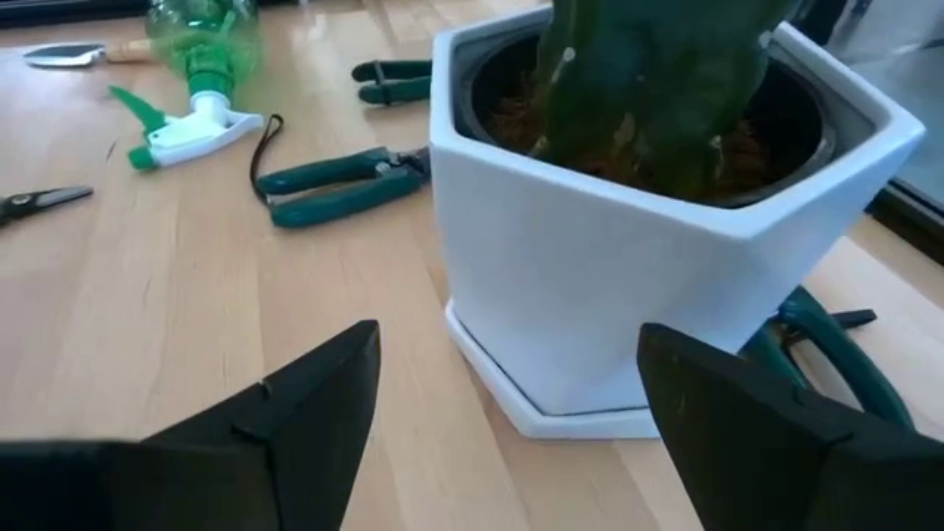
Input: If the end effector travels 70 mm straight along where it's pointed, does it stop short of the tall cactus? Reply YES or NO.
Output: NO
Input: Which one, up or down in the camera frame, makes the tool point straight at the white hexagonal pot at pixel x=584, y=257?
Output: Up
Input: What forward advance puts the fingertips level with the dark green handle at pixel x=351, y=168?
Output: About 228 mm
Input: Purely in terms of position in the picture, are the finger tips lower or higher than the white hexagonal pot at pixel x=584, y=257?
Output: Lower
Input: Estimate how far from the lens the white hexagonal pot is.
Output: About 124 mm
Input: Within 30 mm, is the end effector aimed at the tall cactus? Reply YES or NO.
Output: NO
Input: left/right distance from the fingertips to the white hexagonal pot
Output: 19 mm to the right
